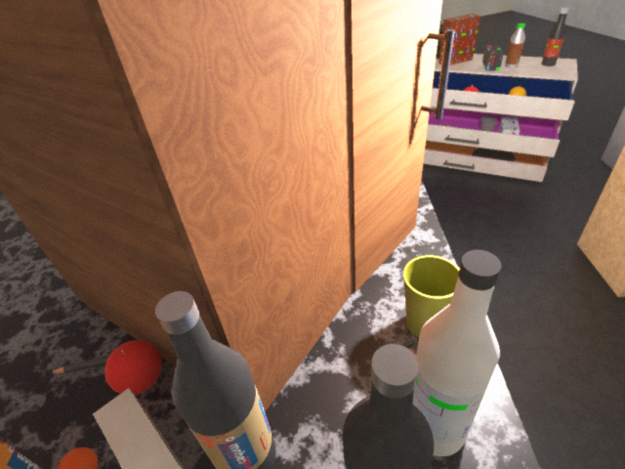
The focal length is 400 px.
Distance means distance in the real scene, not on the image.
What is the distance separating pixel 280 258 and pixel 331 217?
0.364 feet

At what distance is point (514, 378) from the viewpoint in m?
1.205

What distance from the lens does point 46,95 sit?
0.306m

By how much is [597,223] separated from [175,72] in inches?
65.59

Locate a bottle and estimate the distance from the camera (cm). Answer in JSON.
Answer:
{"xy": [215, 391], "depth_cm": 35.4}

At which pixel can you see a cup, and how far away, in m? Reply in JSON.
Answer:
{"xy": [429, 282], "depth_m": 0.620}

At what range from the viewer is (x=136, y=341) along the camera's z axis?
0.581 metres

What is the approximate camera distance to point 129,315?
58.5cm

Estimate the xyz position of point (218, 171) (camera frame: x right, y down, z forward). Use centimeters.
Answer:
(-7.7, -5.2, 32.6)

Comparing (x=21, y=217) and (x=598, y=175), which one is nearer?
(x=21, y=217)

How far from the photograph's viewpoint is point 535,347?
4.189 ft

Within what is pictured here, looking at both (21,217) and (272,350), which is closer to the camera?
(272,350)

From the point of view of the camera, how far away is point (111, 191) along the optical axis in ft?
1.132

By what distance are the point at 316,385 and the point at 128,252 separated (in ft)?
1.056

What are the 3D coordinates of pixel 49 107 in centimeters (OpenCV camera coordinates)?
(-21.0, -10.1, 31.6)

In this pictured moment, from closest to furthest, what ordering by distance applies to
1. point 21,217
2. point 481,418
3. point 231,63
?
point 231,63
point 481,418
point 21,217

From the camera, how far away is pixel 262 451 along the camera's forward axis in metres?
0.453

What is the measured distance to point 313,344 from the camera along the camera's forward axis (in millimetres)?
622

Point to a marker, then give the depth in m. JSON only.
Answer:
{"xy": [81, 365], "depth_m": 0.617}

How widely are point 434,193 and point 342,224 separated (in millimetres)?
1484
